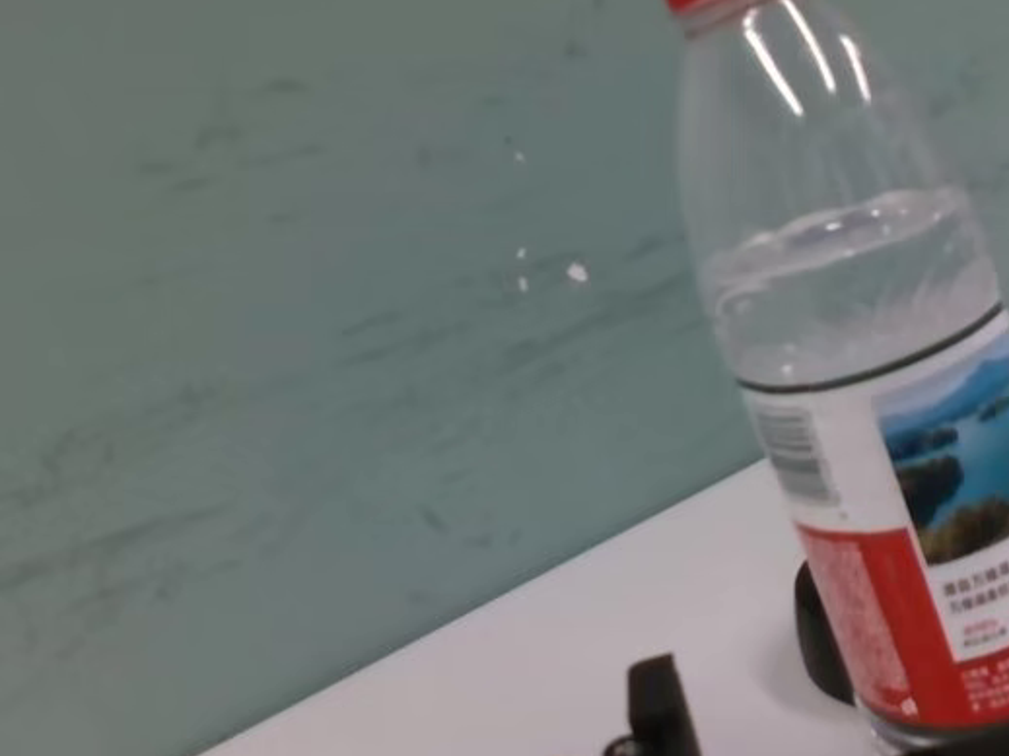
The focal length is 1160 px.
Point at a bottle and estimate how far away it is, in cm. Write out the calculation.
Location: (844, 271)
Edges: (727, 365), (996, 279)
Size in pixels = sqrt((996 - 727)^2 + (365 - 279)^2) = 282 px
Actual size ≈ 6.0 cm
Distance from the camera = focal length * actual size / size in pixels = 1160 * 6.0 / 282 = 24.7 cm
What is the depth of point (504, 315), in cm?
52.5
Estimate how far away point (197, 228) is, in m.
0.470
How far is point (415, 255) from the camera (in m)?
0.506
